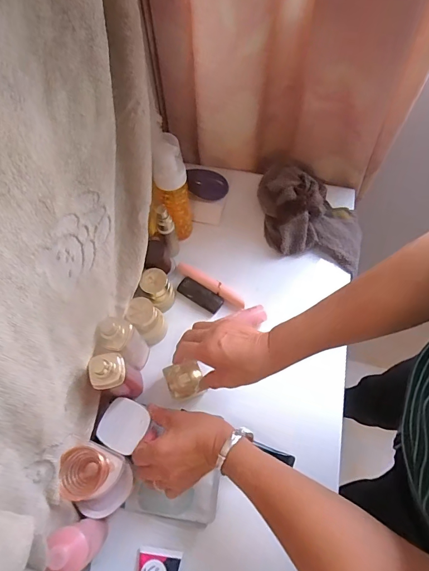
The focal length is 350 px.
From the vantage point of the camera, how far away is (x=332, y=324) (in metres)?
0.36

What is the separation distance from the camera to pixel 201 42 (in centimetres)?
46.6

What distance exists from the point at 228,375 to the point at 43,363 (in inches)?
7.49

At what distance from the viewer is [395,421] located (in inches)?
27.67

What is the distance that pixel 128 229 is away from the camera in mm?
428

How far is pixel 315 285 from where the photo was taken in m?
0.58

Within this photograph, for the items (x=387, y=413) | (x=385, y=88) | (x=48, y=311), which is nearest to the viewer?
(x=48, y=311)

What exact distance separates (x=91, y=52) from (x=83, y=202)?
114 mm

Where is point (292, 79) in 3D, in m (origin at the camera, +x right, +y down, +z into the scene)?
(0.126, -0.335, 0.571)

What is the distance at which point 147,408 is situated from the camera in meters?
0.45

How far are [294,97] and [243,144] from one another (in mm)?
109

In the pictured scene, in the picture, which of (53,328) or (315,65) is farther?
(315,65)

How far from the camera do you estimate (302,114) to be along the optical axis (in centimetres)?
56.2

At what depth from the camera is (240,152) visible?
2.051 feet

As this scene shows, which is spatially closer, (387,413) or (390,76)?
(390,76)

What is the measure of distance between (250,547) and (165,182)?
49.3 centimetres

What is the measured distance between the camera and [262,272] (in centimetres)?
58.6

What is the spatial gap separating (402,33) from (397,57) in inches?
1.14

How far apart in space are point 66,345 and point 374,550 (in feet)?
1.00

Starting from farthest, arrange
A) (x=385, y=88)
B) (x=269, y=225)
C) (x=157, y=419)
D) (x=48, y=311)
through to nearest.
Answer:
(x=269, y=225) → (x=385, y=88) → (x=157, y=419) → (x=48, y=311)

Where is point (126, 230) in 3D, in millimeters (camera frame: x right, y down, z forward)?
(-106, -67, 427)

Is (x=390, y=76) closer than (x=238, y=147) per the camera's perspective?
Yes

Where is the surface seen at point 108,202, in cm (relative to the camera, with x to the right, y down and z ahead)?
(-10.2, -8.0, 33.9)
